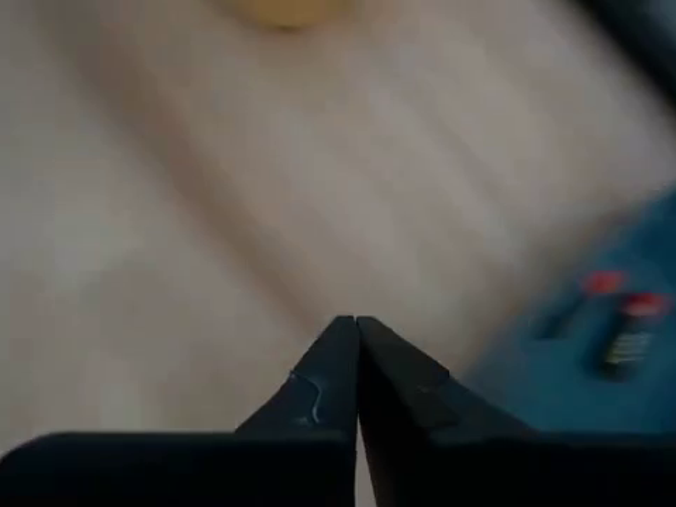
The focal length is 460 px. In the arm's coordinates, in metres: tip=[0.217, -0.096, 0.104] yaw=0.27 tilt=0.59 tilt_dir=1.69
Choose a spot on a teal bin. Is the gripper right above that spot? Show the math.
Teal bin: at (669, 369)
Where the gripper would land: (304, 347)
Offset right in the picture ≈ 0.191 m
Offset up in the picture ≈ -0.012 m
Picture right, in the arm's axes = (cos(yaw), sin(yaw)) = (cos(0.27), sin(0.27)) = (0.964, 0.267)
Picture up, in the arm's axes = (-sin(yaw), cos(yaw)) = (-0.267, 0.964)
Move = offset right · picture right + offset up · picture up = 0.191 · (0.964, 0.267) + (-0.012) · (-0.267, 0.964) = (0.187, 0.039) m
Goal = tip + move = (0.217, -0.096) + (0.187, 0.039) = (0.404, -0.057) m
Length of the move = √(0.187² + 0.039²) = 0.191 m
Lined up (within 0.02 m)? 0.191 ≥ 0.02, so no
